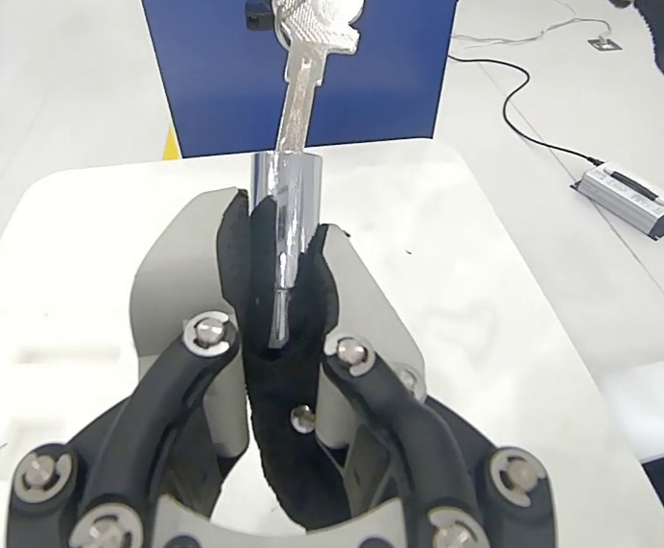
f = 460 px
Quick check: how far is the point at [653, 533] from the point at [593, 363]?
[A] 34.3 inches
[B] 63.6 inches
[A]
How long would a straight line from the point at [83, 342] to the point at [65, 189] be?
[A] 16.6 inches
[B] 11.2 inches
[C] 24.5 inches
[D] 36.3 inches
[B]
Estimate how far from the lens the point at [530, 211] is.
[A] 12.4 inches
[B] 57.5 inches
[C] 26.8 inches
[D] 5.8 inches
[B]
